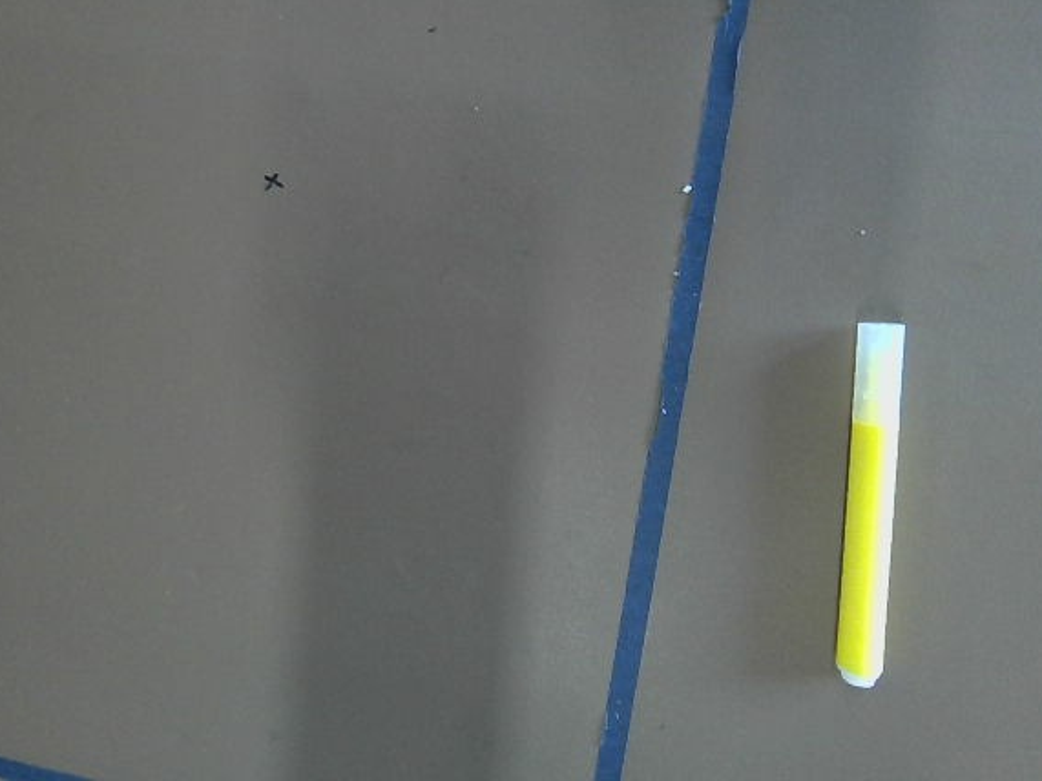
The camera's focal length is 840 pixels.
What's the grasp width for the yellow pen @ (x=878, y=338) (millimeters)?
I'd estimate 16 mm.
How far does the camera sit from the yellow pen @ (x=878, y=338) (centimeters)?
It's roughly 30 cm from the lens.
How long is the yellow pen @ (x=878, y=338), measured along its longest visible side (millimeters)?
I'd put the yellow pen @ (x=878, y=338) at 131 mm.
